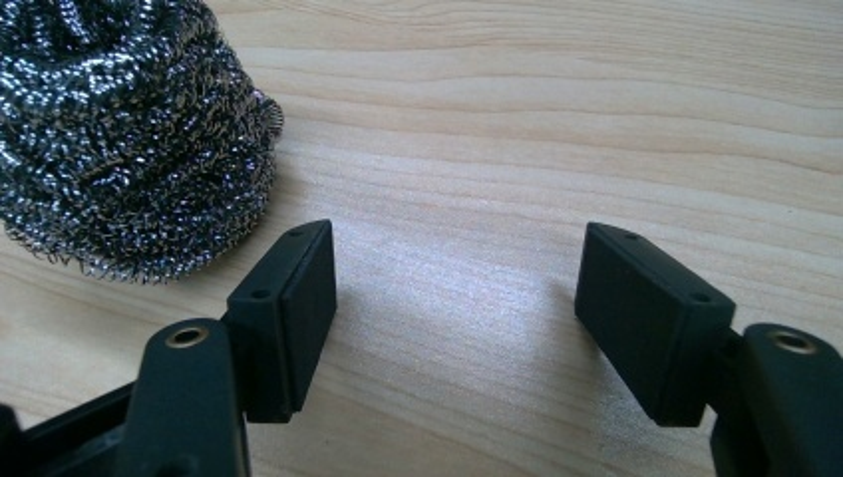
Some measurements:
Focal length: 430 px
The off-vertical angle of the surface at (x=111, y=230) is 14 deg.
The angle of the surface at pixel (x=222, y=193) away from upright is 19 deg.
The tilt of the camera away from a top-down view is 29 deg.
